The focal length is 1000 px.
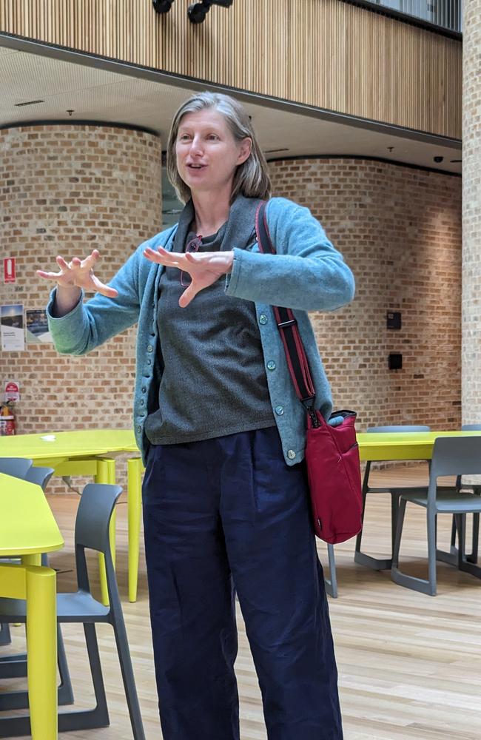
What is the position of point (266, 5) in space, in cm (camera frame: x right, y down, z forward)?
(24, -339, 933)

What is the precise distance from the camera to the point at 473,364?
33.2 ft

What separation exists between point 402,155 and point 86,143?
4.23 meters

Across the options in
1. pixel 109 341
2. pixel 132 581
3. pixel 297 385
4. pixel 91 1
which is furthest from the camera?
pixel 109 341

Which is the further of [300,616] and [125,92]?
[125,92]

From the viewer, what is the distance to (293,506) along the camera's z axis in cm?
214

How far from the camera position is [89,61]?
7.91m

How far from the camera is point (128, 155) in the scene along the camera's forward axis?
10273 millimetres

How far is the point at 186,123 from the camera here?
2.18 m

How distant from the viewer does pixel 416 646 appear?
4.70 metres

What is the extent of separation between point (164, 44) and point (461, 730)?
648cm

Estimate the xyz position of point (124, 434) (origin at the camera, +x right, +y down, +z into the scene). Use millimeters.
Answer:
(-750, 414, 6492)

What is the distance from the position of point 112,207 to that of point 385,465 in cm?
477

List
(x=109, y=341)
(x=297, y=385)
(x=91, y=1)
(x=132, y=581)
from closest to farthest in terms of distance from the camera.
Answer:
(x=297, y=385), (x=132, y=581), (x=91, y=1), (x=109, y=341)

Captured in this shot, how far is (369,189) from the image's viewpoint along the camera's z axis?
12.4m

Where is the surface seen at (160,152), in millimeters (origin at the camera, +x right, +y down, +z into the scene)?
(-869, -2380, 10953)

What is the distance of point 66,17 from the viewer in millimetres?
7699

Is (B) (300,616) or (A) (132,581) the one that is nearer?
(B) (300,616)

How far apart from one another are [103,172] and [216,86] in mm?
1864

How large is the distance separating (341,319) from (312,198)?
1.51 m

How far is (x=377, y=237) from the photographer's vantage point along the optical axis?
12.6m

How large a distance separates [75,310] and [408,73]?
935 cm
